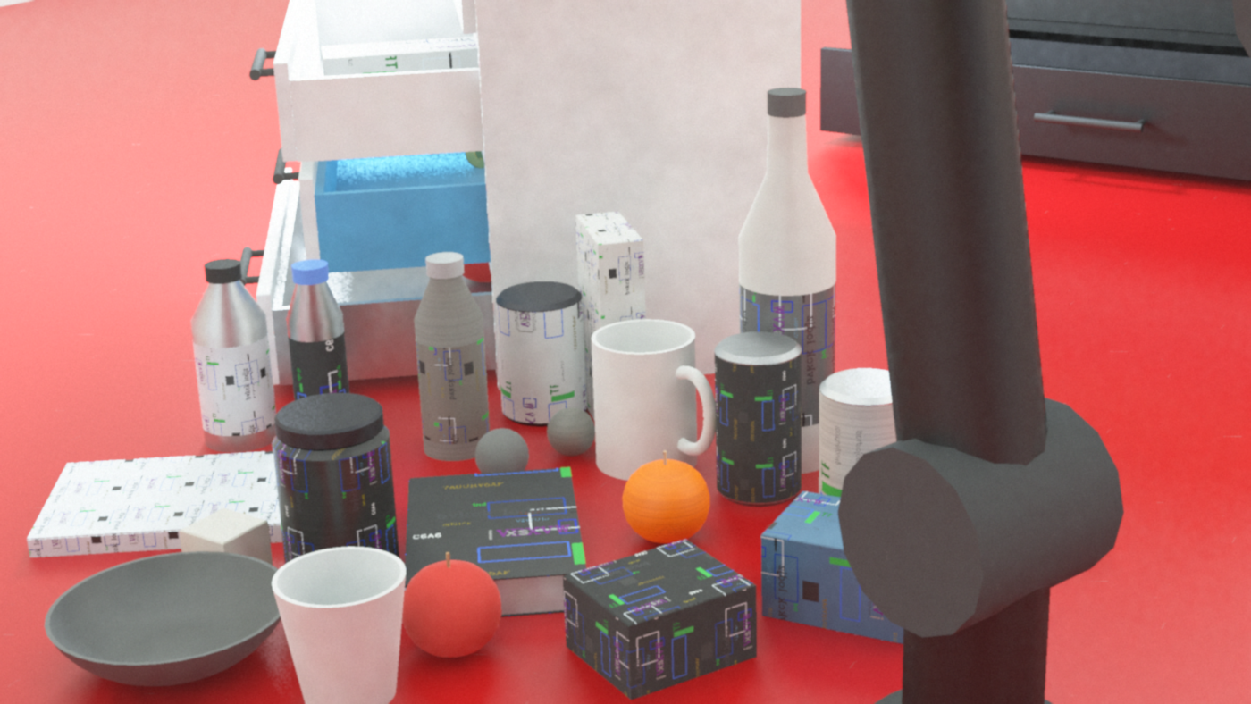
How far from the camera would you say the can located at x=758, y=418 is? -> 4.5 feet.
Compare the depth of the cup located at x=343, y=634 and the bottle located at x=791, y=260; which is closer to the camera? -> The cup.
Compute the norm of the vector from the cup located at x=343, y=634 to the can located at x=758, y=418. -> 1.3 feet.
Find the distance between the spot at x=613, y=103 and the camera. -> 5.2 feet.
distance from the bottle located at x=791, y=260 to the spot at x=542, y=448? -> 0.9 feet.
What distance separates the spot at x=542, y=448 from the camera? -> 5.0 feet.
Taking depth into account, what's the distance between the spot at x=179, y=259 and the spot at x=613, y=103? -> 2.3 feet.
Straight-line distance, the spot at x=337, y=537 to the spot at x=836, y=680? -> 1.2 feet.
